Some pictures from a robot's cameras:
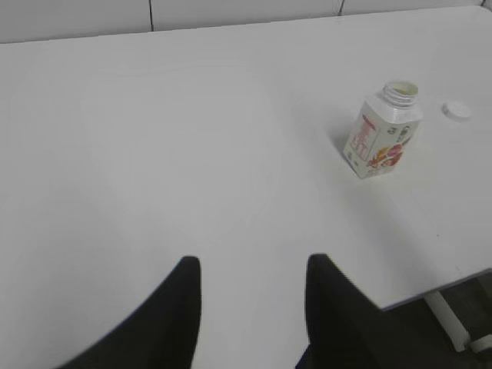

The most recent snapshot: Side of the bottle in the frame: right.
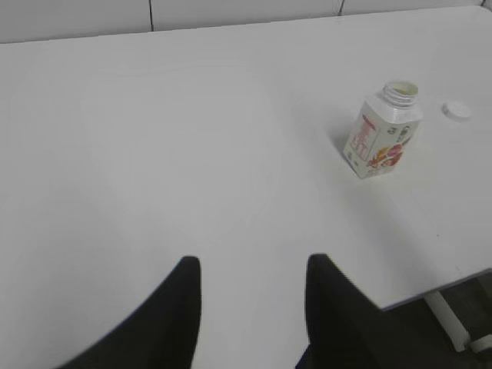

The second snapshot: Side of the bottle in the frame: right.
